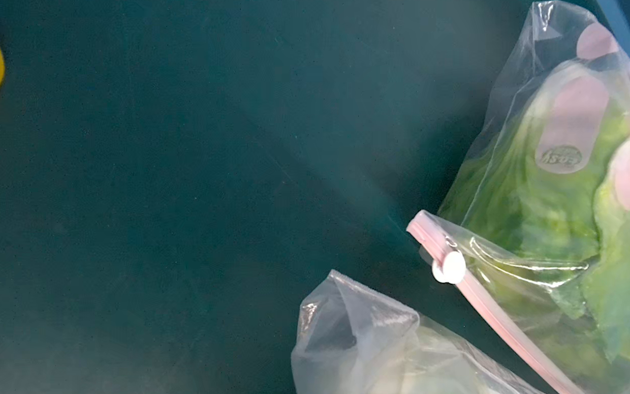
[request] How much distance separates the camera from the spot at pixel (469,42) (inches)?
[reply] 10.2 inches
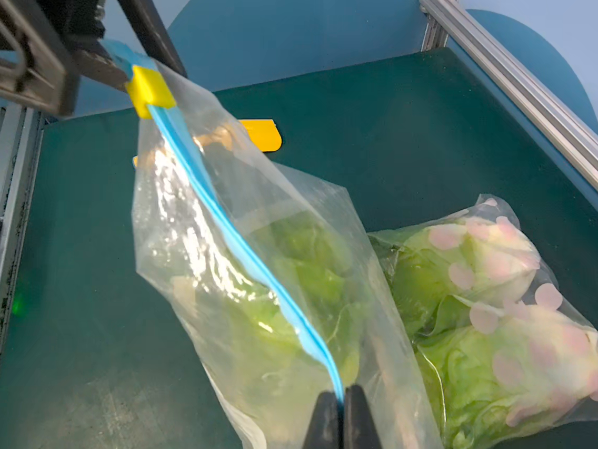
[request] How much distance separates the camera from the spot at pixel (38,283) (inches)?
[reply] 17.3 inches
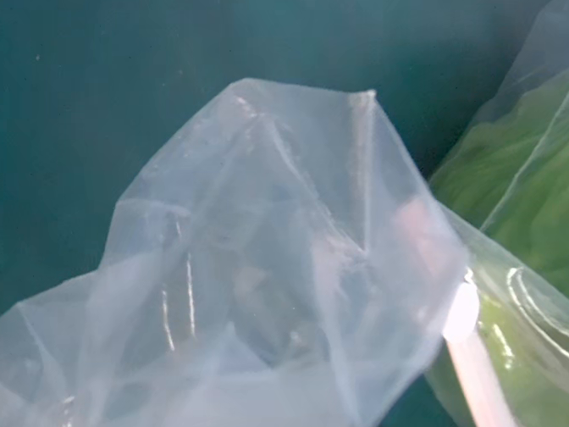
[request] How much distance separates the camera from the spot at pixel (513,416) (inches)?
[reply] 8.3 inches
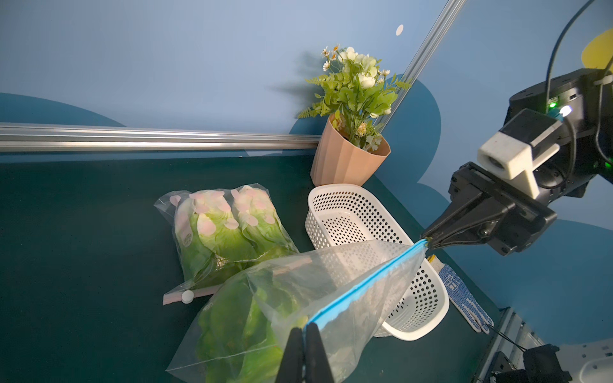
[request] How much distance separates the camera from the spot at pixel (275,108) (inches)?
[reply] 22.3 inches
